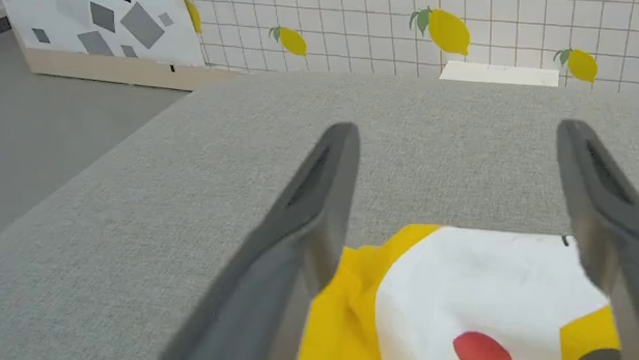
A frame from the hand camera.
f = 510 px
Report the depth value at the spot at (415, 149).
Its depth is about 13.7 in.
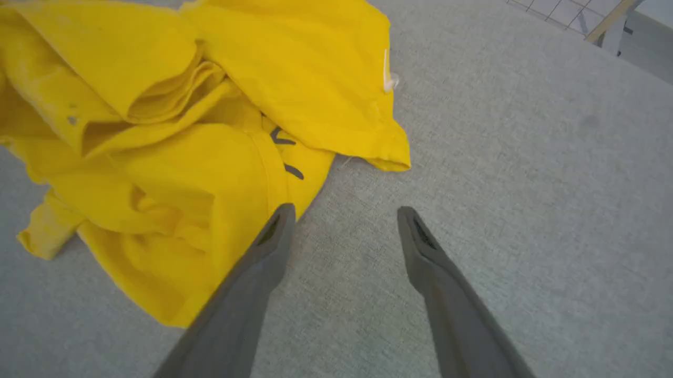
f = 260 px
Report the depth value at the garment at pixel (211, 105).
Its depth is about 5.2 in.
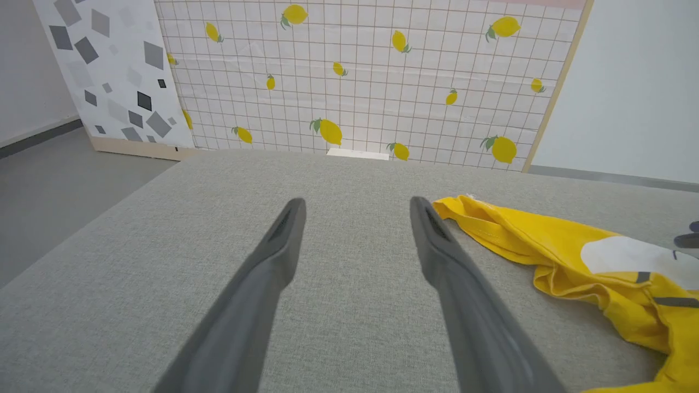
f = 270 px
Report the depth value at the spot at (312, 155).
Its depth is about 17.5 in.
